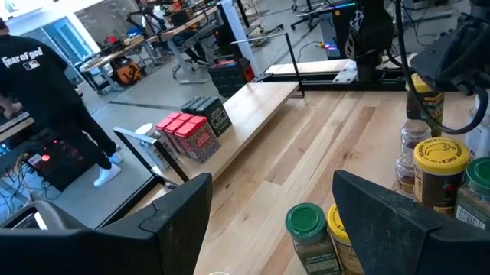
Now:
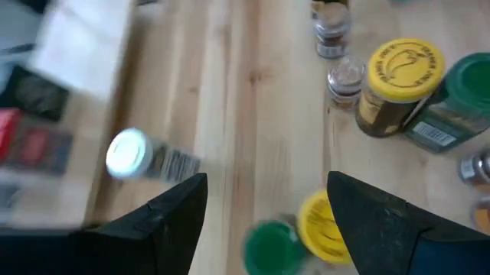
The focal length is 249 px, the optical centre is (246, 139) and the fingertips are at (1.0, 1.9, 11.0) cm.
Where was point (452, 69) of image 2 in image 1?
[471, 163]
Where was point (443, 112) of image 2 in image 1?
[467, 193]
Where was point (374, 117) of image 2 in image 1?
[421, 192]
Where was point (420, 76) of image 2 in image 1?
[447, 158]
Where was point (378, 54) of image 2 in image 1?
[424, 142]
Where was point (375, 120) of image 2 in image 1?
[422, 195]
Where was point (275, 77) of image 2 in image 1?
[362, 159]
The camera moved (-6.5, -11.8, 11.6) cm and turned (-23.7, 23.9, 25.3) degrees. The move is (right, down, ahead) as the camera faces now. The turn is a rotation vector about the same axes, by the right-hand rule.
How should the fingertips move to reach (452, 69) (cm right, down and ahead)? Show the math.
Match in image 1: (471, 163)
Lens distortion: small
Corrected for the turn = (471, 163) rotated by (23.7, -23.9, -25.3) degrees = (313, -2)
Disparity in x = 313 - 452 = -139 px
Pixels from centre = 313 - 246 = 67 px
Depth = (focal length × move right - pixels from centre × move ahead) / disparity = (249 × (-6.5) - 67 × 11.6) / (-139) = (-1618.5 - 777.2) / (-139) = -2395.7 / (-139) = 17.2 cm
Right of the camera ≈ 14.4 cm
Down from the camera ≈ -4.9 cm
From the fingertips = (right, down, depth) - fingertips = (14.4, -4.9, 17.2) - (1.0, 1.9, 11.0) = (13.4, -6.8, 6.2) cm
Is that point where the fingertips would close? no
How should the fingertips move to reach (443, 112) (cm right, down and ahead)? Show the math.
Match in image 1: (467, 193)
Lens distortion: small
Corrected for the turn = (467, 193) rotated by (23.7, -23.9, -25.3) degrees = (315, 26)
Disparity in x = 315 - 443 = -128 px
Pixels from centre = 315 - 246 = 69 px
Depth = (focal length × move right - pixels from centre × move ahead) / disparity = (249 × (-6.5) - 69 × 11.6) / (-128) = (-1618.5 - 800.4) / (-128) = -2418.9 / (-128) = 18.9 cm
Right of the camera ≈ 15.2 cm
Down from the camera ≈ -2.1 cm
From the fingertips = (right, down, depth) - fingertips = (15.2, -2.1, 18.9) - (1.0, 1.9, 11.0) = (14.2, -4.0, 7.9) cm
Is that point where the fingertips would close? no
